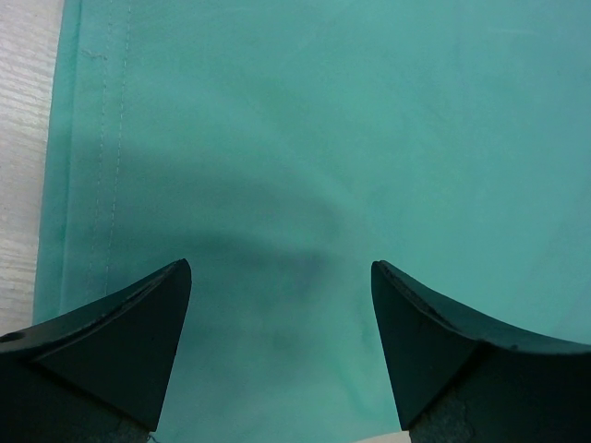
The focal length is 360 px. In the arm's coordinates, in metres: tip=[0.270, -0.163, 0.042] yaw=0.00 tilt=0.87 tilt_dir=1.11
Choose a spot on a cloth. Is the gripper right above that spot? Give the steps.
Cloth: at (282, 145)
Where the gripper would land: (257, 255)
Offset right in the picture ≈ 0.011 m
Offset up in the picture ≈ 0.052 m
Picture right, in the arm's axes = (cos(yaw), sin(yaw)) = (cos(0.00), sin(0.00)) = (1.000, 0.000)
Picture up, in the arm's axes = (-sin(yaw), cos(yaw)) = (0.000, 1.000)
Move = offset right × picture right + offset up × picture up = 0.011 × (1.000, 0.000) + 0.052 × (0.000, 1.000) = (0.011, 0.052) m
New position = tip + move = (0.270, -0.163) + (0.011, 0.052) = (0.281, -0.111) m
Distance to move = √(0.011² + 0.052²) = 0.053 m
Lined up (within 0.02 m)? 0.053 ≥ 0.02, so no
